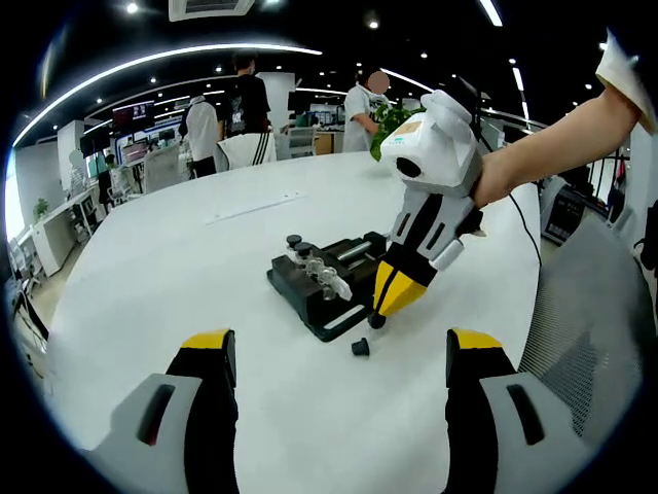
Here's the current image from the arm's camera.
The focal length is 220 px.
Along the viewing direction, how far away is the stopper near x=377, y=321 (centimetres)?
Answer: 20.3 cm
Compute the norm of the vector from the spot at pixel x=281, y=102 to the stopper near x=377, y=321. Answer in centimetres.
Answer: 504.4 cm
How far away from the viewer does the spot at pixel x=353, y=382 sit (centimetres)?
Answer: 16.5 cm
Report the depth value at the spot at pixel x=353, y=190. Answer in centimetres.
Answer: 64.7 cm
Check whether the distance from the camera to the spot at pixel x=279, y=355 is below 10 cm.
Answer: no
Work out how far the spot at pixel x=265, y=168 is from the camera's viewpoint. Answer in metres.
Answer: 0.957 m
